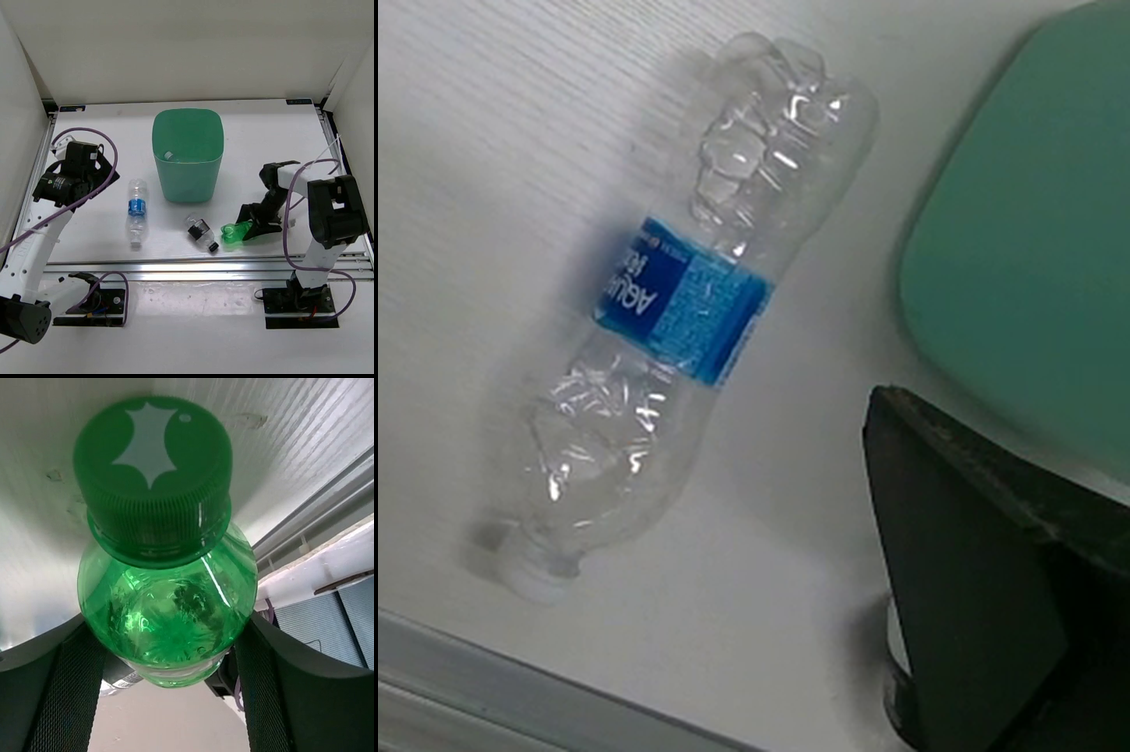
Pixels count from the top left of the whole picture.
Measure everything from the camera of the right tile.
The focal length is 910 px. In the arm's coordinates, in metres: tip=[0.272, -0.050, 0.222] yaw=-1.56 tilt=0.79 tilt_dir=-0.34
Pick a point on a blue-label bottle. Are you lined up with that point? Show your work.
Blue-label bottle: pixel (614, 432)
Going straight down, the gripper lands at: (452, 266)
Gap right in the image ≈ 0.063 m
Gap up in the image ≈ -0.071 m
Image right, in the arm's axes = (cos(yaw), sin(yaw)) = (cos(-1.56), sin(-1.56)) = (0.011, -1.000)
Image up, in the arm's axes = (-sin(yaw), cos(yaw)) = (1.000, 0.011)
Move = gap right × image right + gap up × image up = 0.063 × (0.011, -1.000) + (-0.071) × (1.000, 0.011) = (-0.070, -0.064) m
Goal = tip + move = (0.272, -0.050) + (-0.070, -0.064) = (0.202, -0.114) m
Distance to move = √((-0.070)² + (-0.064)²) = 0.095 m
Lined up (within 0.02 m)? 0.095 ≥ 0.02, so no
